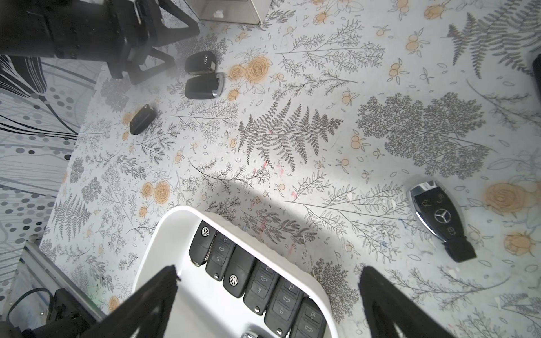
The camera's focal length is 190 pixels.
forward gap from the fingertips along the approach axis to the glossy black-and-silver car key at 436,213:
3.5 inches
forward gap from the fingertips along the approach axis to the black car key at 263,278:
3.6 inches
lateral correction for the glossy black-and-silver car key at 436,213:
Right
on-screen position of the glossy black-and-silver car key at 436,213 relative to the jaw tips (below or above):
Above
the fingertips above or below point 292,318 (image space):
Above
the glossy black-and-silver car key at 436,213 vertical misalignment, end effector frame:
1.3 inches down
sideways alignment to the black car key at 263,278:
0.2 inches to the left
